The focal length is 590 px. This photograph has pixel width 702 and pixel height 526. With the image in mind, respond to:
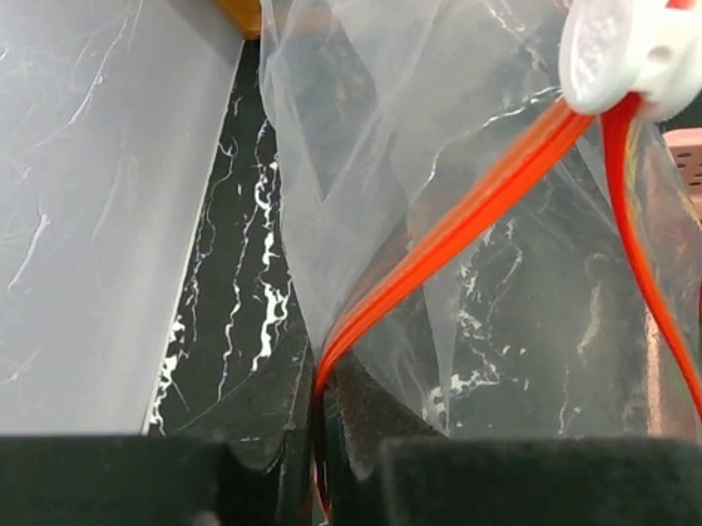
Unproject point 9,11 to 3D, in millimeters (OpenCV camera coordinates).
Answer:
(-224, -166, 368)

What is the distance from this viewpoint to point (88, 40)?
16.96 inches

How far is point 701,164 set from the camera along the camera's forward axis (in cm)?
36.6

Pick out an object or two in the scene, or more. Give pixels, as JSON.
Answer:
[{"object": "zip-top bag", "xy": [427, 119]}]

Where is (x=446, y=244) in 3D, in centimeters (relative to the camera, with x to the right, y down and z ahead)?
(1.3, -0.2, 7.8)

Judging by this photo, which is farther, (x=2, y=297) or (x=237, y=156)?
(x=237, y=156)

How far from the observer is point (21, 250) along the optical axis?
1.338 feet

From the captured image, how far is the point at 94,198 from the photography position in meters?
0.462

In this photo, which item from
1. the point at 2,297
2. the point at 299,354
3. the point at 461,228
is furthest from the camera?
the point at 2,297

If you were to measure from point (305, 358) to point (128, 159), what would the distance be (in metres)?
0.432

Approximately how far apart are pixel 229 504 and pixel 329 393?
55mm

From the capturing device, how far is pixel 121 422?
1.696 ft

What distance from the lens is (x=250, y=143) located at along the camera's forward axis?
54.6cm

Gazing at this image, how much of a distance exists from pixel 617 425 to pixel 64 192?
39.9 centimetres

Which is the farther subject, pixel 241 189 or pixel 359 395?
pixel 241 189

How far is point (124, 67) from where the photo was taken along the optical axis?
468 mm

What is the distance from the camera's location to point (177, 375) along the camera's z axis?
519 millimetres

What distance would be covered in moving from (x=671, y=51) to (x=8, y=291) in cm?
44.6
